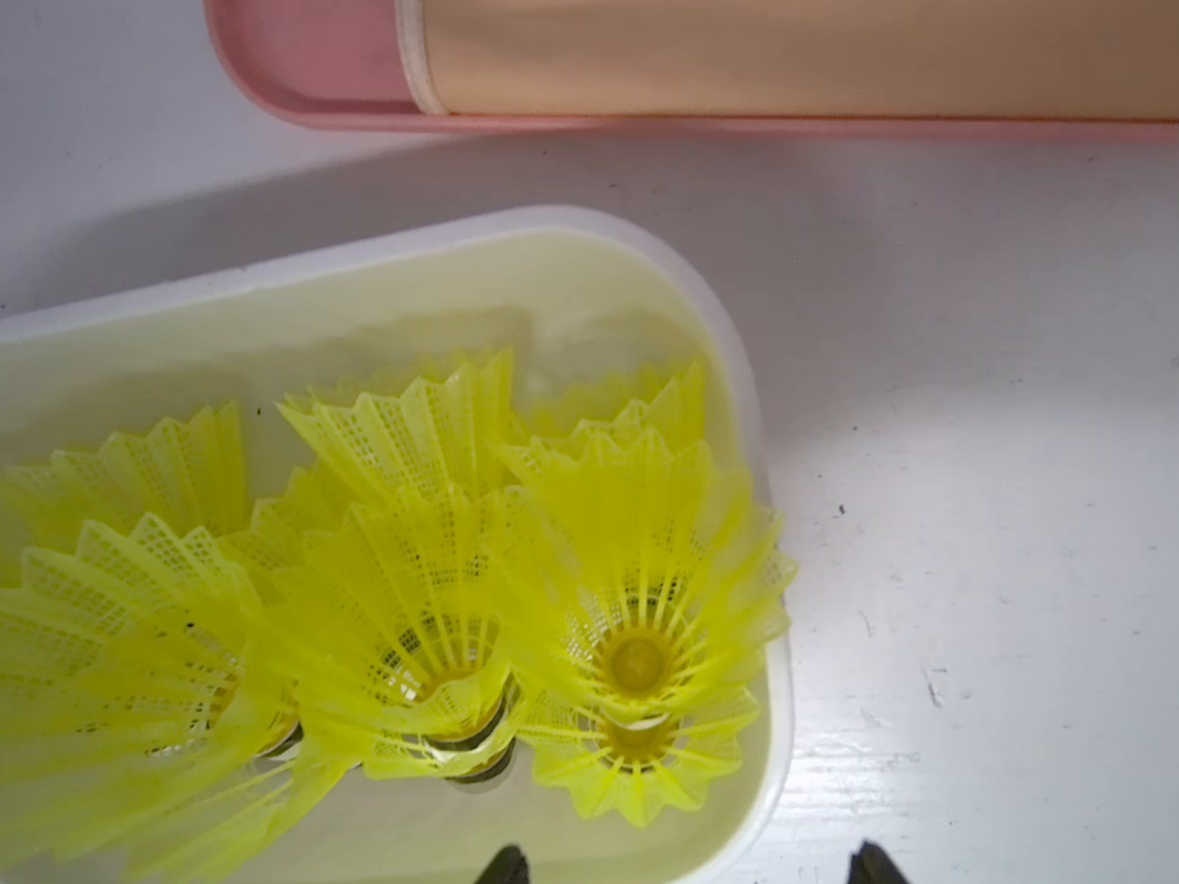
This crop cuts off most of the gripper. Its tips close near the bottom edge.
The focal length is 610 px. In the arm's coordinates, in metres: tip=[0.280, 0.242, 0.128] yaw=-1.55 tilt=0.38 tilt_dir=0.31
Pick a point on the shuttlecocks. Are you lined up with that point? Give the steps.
Shuttlecocks: at (628, 650)
Going straight down, the gripper lands at: (705, 733)
Error right in the picture: about -0.019 m
Error up in the picture: about 0.018 m
Picture right, in the arm's axes = (cos(yaw), sin(yaw)) = (cos(-1.55), sin(-1.55)) = (0.021, -1.000)
Picture up, in the arm's axes = (-sin(yaw), cos(yaw)) = (1.000, 0.021)
Move = error right * picture right + error up * picture up = -0.019 * (0.021, -1.000) + 0.018 * (1.000, 0.021) = (0.018, 0.019) m
Target = tip + move = (0.280, 0.242) + (0.018, 0.019) = (0.298, 0.261) m
Length of the move = sqrt(0.018^2 + 0.019^2) = 0.026 m
Lined up (within 0.02 m)? 0.026 >= 0.02, so no
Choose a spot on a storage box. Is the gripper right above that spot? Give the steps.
Storage box: at (563, 221)
Going straight down, the gripper lands at: (705, 733)
Error right in the picture: about -0.035 m
Error up in the picture: about 0.111 m
Picture right, in the arm's axes = (cos(yaw), sin(yaw)) = (cos(-1.55), sin(-1.55)) = (0.021, -1.000)
Picture up, in the arm's axes = (-sin(yaw), cos(yaw)) = (1.000, 0.021)
Move = error right * picture right + error up * picture up = -0.035 * (0.021, -1.000) + 0.111 * (1.000, 0.021) = (0.110, 0.037) m
Target = tip + move = (0.280, 0.242) + (0.110, 0.037) = (0.390, 0.279) m
Length of the move = sqrt(0.110^2 + 0.037^2) = 0.116 m
Lined up (within 0.02 m)? 0.116 >= 0.02, so no
